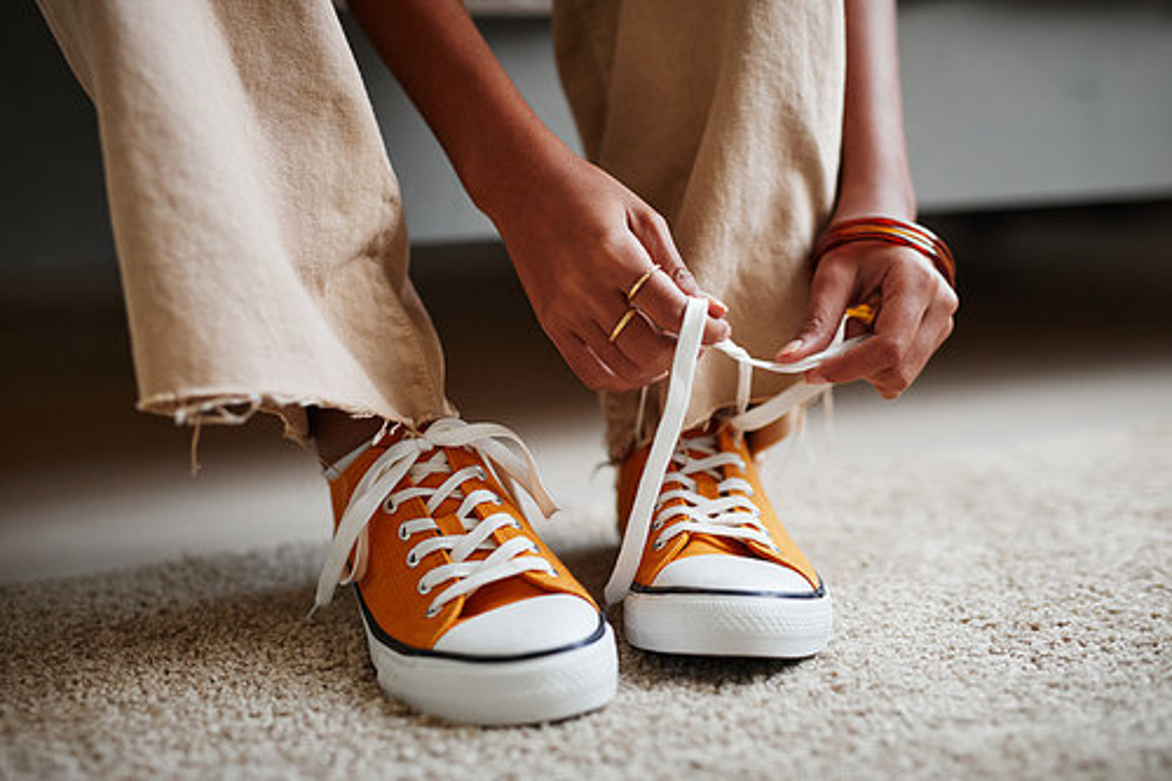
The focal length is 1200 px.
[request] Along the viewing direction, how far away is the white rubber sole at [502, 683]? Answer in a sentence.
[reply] The white rubber sole at [502, 683] has a depth from the camera of 52.7cm.
